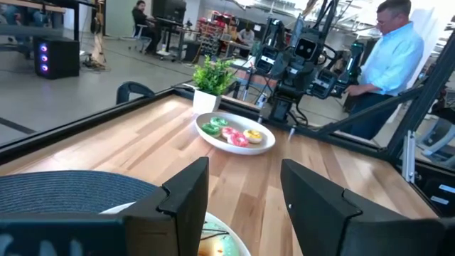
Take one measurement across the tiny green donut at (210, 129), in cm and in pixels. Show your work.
Physical span ≈ 4.5 cm
Endpoints: (202, 126), (220, 133)
Span in pixels = √((220 − 202)² + (133 − 126)²) = 19 px
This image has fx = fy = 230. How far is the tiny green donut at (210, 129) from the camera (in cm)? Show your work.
Depth = focal length × physical span ÷ span in pixels = 230 × 4.5 ÷ 19 = 54.5 cm
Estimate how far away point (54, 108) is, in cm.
236.7
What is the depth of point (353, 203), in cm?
6.6
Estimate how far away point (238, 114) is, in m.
0.772
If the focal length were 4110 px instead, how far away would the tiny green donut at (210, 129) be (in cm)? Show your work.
Depth = focal length × physical span ÷ span in pixels = 4110 × 4.5 ÷ 19 = 973.4 cm
